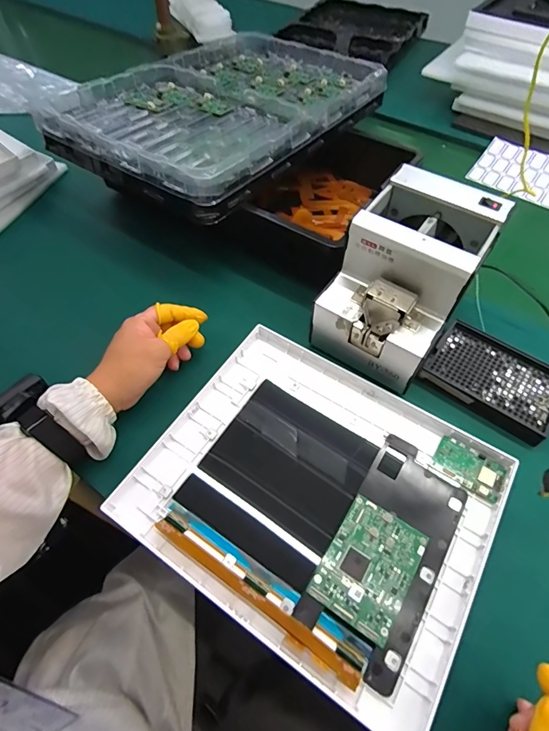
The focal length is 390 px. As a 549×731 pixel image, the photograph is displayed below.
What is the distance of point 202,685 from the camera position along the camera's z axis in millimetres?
749

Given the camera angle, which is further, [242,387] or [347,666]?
[242,387]

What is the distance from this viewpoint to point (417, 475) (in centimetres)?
38.7

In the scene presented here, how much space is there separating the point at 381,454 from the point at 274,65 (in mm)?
760

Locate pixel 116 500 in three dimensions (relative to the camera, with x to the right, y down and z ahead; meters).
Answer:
(-0.152, 0.130, 0.377)

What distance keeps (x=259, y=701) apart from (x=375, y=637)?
10.92 inches

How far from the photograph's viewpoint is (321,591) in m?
0.326

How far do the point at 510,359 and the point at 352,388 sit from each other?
193mm

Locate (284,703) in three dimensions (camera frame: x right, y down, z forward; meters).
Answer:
(0.012, 0.401, 0.465)

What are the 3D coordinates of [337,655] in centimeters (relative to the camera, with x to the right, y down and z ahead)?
(5.0, 22.9, 31.0)

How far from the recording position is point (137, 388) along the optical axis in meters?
0.413

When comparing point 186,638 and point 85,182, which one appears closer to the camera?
point 186,638

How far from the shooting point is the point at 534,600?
35.0cm

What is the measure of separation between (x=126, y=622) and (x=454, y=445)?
43.9cm

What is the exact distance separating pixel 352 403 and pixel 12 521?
33.5 cm

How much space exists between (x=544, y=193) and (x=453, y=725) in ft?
2.484

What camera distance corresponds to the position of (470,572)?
0.340 m

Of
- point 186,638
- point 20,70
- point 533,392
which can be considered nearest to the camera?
point 533,392

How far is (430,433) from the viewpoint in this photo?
0.411m

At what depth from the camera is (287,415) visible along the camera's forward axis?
1343 mm

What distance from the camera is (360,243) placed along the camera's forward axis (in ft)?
1.297

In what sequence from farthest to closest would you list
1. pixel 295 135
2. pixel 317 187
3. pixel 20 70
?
pixel 20 70, pixel 317 187, pixel 295 135

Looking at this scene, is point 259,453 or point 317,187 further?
point 259,453
